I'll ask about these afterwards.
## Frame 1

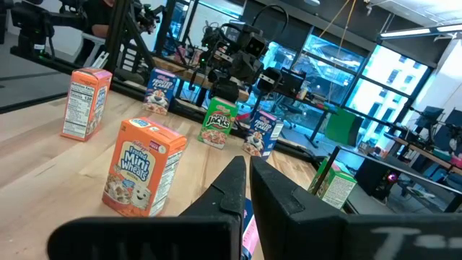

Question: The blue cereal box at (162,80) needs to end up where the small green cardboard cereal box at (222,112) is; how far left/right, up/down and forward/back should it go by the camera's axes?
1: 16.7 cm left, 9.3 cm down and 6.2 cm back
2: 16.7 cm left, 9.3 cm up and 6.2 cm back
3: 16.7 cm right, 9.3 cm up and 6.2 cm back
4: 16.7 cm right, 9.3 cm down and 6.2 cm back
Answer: 4: 16.7 cm right, 9.3 cm down and 6.2 cm back

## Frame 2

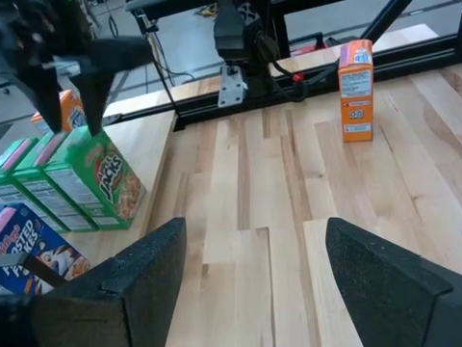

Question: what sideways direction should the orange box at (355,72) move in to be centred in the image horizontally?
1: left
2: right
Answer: 1: left

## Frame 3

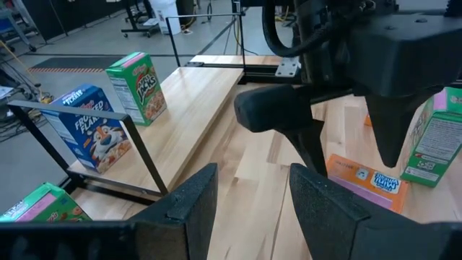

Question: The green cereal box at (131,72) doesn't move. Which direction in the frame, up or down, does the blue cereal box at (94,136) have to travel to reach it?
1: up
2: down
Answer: 1: up

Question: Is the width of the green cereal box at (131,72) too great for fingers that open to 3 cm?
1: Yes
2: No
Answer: 1: Yes

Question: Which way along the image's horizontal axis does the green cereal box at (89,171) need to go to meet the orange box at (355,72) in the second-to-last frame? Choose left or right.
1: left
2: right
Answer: 2: right

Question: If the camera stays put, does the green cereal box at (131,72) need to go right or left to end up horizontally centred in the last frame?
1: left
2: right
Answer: 2: right

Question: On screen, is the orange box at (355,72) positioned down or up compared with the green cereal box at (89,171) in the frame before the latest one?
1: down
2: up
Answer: 2: up

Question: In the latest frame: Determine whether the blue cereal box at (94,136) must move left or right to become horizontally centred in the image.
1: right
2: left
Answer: 1: right

